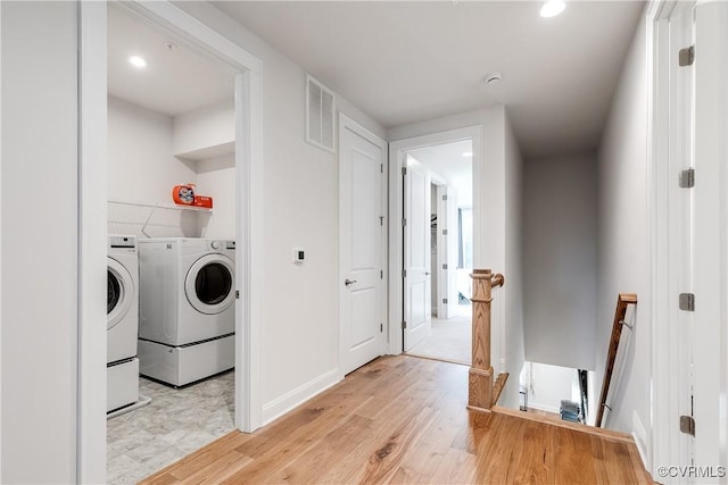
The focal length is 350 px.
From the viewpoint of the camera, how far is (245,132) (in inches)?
83.0

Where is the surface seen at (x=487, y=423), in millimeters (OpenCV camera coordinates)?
(784, 1149, 2201)

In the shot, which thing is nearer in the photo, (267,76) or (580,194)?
(267,76)

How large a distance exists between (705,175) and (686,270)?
430 mm

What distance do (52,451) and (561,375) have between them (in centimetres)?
776

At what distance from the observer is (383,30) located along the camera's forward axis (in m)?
2.12

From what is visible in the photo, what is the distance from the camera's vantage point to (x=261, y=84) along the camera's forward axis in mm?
2191

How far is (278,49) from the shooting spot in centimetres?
233

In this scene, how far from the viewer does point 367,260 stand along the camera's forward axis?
11.3ft

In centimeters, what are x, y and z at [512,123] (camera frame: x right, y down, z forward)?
(157, -126, 365)

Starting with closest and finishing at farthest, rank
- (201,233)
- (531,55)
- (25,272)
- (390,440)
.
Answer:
(25,272) < (390,440) < (531,55) < (201,233)

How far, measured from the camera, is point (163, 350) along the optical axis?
287 centimetres

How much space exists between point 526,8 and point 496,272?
2009mm

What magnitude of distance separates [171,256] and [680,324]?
331cm

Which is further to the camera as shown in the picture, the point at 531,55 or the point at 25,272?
the point at 531,55

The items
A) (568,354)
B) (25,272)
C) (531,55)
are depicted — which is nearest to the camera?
(25,272)

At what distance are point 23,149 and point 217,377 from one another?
2398 millimetres

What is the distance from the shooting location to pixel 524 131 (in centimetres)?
399

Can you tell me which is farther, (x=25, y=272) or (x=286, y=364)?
(x=286, y=364)

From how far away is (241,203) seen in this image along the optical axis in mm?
2115

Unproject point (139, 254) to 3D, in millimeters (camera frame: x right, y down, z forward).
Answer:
(-2013, 112, 3105)

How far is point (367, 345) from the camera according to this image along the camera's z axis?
3.43 meters

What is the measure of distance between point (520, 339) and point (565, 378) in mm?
3186
